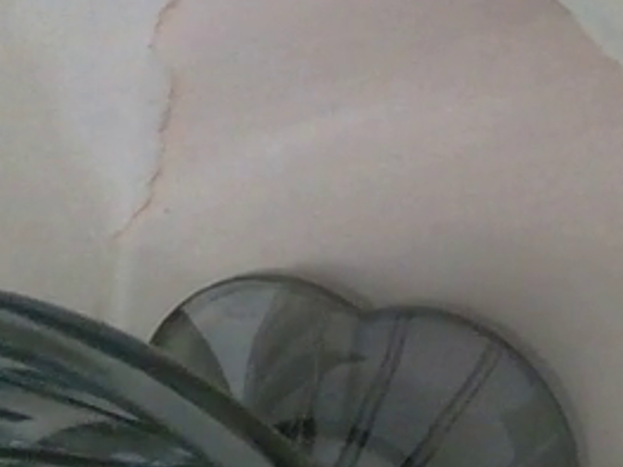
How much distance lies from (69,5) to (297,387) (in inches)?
3.05

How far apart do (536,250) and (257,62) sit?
55mm

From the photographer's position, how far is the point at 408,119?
145 mm

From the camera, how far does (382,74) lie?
0.482 feet

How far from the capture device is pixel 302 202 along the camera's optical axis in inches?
6.08

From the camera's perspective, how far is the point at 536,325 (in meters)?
0.138

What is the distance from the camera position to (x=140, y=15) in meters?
0.166

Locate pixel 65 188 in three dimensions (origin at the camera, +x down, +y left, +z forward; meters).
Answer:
(-0.008, 0.043, 0.176)

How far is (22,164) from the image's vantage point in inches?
7.06

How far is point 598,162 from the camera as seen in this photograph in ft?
0.435

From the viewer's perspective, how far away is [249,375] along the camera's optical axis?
15.6 centimetres

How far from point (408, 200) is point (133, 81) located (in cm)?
5.4

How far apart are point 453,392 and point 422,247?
23 mm

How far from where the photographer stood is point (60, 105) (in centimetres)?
17.5

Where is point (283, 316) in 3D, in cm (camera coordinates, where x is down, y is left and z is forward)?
(1.4, 0.4, 15.4)

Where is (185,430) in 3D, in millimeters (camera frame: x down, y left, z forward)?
(16, 10, 74)

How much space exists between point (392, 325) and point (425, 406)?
0.014m

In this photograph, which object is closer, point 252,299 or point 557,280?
point 557,280

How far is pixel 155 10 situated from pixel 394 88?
1.78 inches

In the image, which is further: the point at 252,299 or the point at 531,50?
the point at 252,299
